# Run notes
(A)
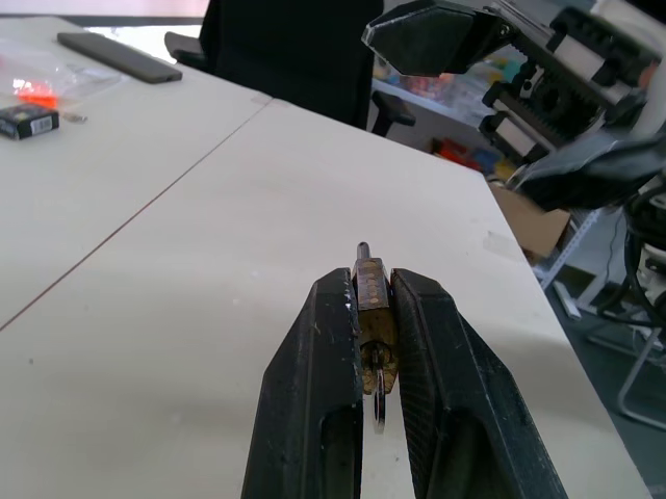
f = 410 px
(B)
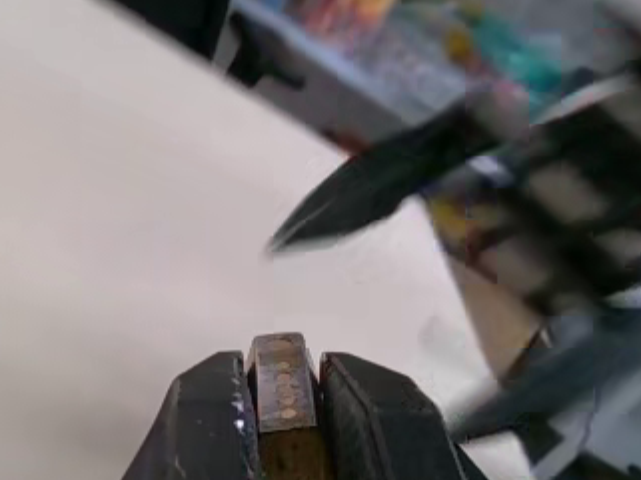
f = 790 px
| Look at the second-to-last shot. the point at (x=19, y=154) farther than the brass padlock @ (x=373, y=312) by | 25.2 cm |
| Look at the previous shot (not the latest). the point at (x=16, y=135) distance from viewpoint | 34.6 cm |
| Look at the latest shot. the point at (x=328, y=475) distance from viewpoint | 8.6 cm |
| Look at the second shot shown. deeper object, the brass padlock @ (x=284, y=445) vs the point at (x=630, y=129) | The point at (x=630, y=129) |
